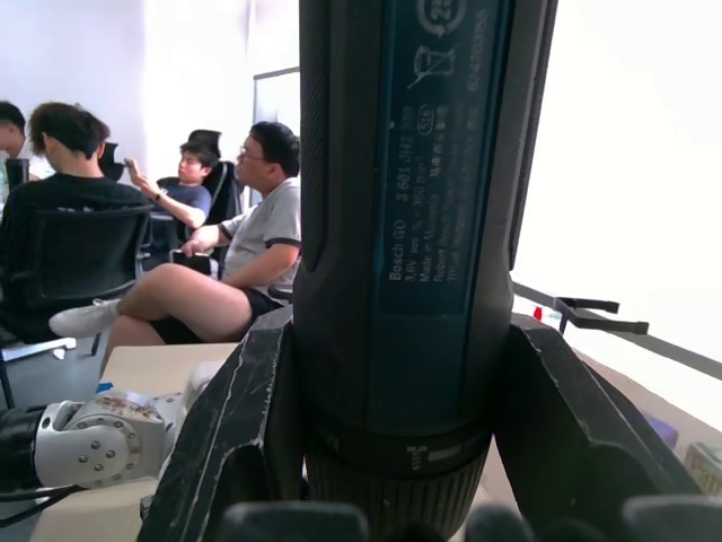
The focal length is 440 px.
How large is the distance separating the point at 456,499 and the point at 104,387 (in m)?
0.59

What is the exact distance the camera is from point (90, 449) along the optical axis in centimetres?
30.4

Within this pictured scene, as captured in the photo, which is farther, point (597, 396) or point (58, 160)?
point (58, 160)

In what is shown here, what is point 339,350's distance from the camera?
0.07 metres

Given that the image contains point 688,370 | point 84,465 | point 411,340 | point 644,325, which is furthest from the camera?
point 688,370

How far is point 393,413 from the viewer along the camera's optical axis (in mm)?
70

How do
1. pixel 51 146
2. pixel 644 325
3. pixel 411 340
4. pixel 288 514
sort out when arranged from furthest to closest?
pixel 51 146
pixel 644 325
pixel 411 340
pixel 288 514

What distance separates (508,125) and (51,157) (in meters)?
1.64

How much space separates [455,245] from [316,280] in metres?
0.02

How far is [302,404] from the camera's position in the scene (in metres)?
0.08

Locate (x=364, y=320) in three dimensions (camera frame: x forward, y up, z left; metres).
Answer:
(0.065, -0.008, 0.000)

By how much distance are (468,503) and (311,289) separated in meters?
0.05

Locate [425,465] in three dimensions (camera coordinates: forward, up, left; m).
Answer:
(0.074, -0.033, -0.010)

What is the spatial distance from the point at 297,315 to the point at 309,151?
0.088 ft

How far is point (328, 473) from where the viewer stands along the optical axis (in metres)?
0.08

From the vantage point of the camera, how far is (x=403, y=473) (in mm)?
74

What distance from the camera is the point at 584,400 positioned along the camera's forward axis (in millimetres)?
61

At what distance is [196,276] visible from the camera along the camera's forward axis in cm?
118.3

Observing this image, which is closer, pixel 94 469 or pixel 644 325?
pixel 94 469

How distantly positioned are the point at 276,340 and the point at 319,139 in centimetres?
3.3

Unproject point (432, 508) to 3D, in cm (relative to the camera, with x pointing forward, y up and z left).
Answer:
(7.9, -4.3, -1.2)

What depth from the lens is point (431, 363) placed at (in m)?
0.07
